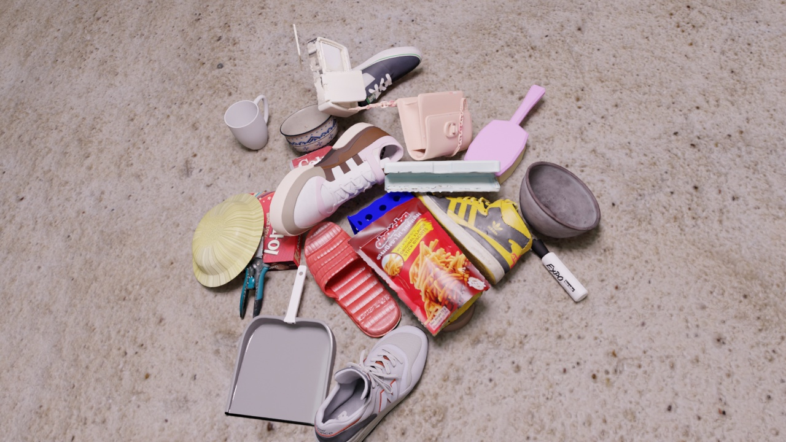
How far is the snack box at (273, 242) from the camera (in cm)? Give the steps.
Edges: (272, 191), (285, 269)
True size across the view ≈ 14.8 cm
Size in the image = √((285 - 272)² + (269 - 191)²) = 79 px
Focal length ≈ 560 px
Distance = focal length · true size / size in the image = 560 · 14.8 / 79 = 104.9 cm
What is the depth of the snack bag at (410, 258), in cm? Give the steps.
Edges: (372, 217), (461, 314)
True size across the view ≈ 21.0 cm
Size in the image = √((461 - 372)² + (314 - 217)²) = 132 px
Distance = focal length · true size / size in the image = 560 · 21.0 / 132 = 89.1 cm
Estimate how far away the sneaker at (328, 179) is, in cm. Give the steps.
Edges: (271, 225), (392, 136)
True size across the view ≈ 26.9 cm
Size in the image = √((392 - 271)² + (225 - 136)²) = 150 px
Distance = focal length · true size / size in the image = 560 · 26.9 / 150 = 100.4 cm
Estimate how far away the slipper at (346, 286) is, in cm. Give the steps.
Edges: (312, 228), (387, 333)
True size across the view ≈ 22.2 cm
Size in the image = √((387 - 312)² + (333 - 228)²) = 129 px
Distance = focal length · true size / size in the image = 560 · 22.2 / 129 = 96.4 cm
